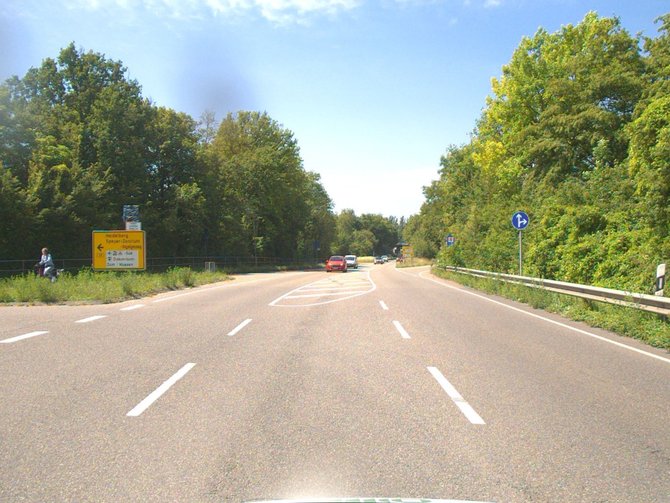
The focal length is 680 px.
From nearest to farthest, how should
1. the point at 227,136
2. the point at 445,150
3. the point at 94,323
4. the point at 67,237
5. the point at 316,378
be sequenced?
1. the point at 316,378
2. the point at 94,323
3. the point at 67,237
4. the point at 445,150
5. the point at 227,136

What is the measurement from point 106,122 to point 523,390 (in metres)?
43.5

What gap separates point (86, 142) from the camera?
160ft

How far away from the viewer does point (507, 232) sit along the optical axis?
3128 centimetres

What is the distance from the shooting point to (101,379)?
783cm

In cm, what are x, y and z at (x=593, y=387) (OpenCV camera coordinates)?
(293, 147, 764)

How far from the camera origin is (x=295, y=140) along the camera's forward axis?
2989 inches

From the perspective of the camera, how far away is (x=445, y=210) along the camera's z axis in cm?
5545

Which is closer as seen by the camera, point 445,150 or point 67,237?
point 67,237

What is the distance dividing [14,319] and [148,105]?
47.8 m

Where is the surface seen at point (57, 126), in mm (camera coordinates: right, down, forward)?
(-18620, -8017, 45593)

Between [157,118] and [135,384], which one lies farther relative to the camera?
[157,118]

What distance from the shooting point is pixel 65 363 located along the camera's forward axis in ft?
29.3

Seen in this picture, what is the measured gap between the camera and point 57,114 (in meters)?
46.0

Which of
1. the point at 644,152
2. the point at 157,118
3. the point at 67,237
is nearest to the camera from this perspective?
the point at 644,152

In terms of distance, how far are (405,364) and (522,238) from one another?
1954cm

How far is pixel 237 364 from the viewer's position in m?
8.87

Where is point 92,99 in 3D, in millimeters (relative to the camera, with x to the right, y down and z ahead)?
(-16943, -10061, 47334)

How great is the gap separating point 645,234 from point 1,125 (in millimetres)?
36777

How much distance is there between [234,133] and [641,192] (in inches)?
2127

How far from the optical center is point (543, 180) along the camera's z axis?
30232 millimetres

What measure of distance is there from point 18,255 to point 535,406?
3717cm
